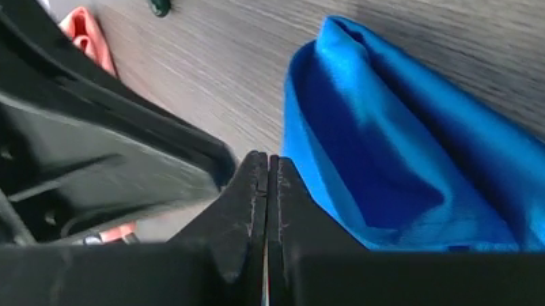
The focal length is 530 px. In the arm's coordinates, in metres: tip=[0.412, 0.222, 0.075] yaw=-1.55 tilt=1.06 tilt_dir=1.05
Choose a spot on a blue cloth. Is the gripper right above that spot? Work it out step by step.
Blue cloth: at (422, 170)
Going straight down, the gripper lands at: (338, 143)
Error right in the image ≈ 0.024 m
Error up in the image ≈ 0.000 m
Image right, in the arm's axes = (cos(yaw), sin(yaw)) = (cos(-1.55), sin(-1.55)) = (0.021, -1.000)
Image up, in the arm's axes = (-sin(yaw), cos(yaw)) = (1.000, 0.021)
Move = error right × image right + error up × image up = 0.024 × (0.021, -1.000) + 0.000 × (1.000, 0.021) = (0.001, -0.024) m
Goal = tip + move = (0.412, 0.222) + (0.001, -0.024) = (0.413, 0.198) m
Distance to move = √(0.001² + (-0.024)²) = 0.024 m
Lined up (within 0.02 m)? 0.024 ≥ 0.02, so no
